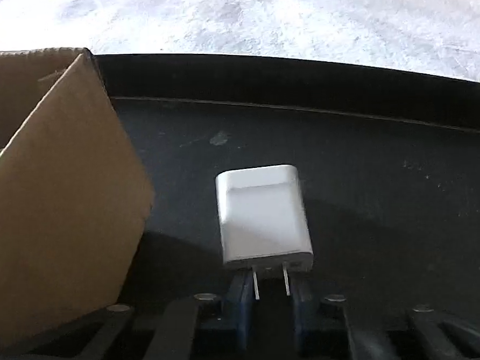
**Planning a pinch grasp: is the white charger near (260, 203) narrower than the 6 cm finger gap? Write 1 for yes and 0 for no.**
1

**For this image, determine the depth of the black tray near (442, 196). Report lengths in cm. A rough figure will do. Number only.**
20

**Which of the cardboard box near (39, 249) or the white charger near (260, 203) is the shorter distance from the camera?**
cardboard box

